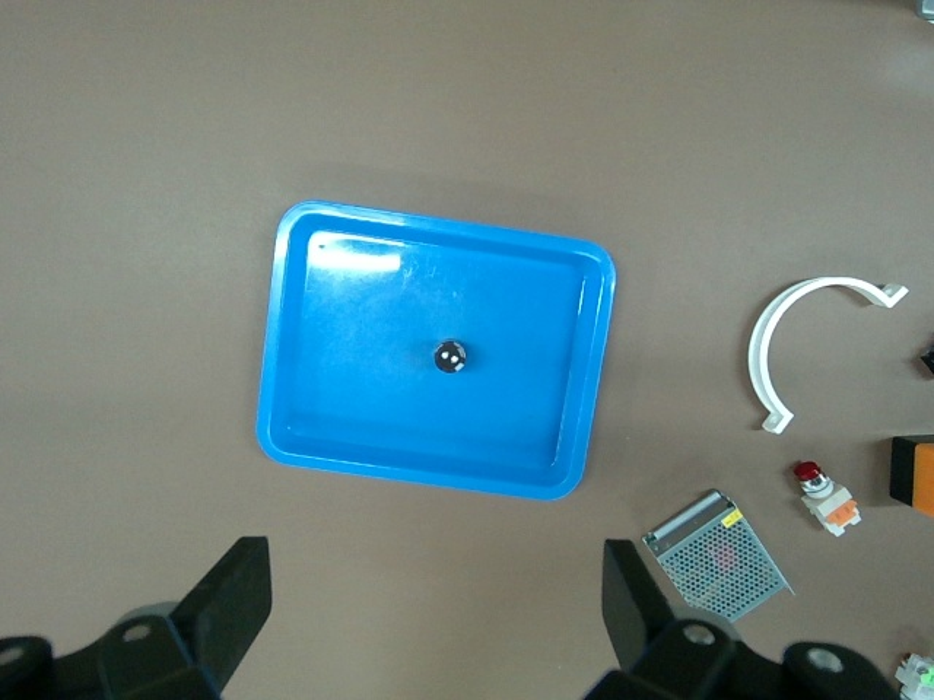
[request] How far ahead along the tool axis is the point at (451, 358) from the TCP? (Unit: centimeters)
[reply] 38.0 cm
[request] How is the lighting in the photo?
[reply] Even, with some glare on shiny surfaces
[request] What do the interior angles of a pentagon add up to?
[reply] 540 degrees
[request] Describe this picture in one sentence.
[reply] A robot gripper is held above a plain greyish-brown surface with a blue tray holding a small round black object, and several parts lie off to the right.
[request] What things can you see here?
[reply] A blue tray, a small round black object, a white curved piece, a perforated metal box, a part with a red top, an orange and black block, a few partly visible items and black gripper fingers.
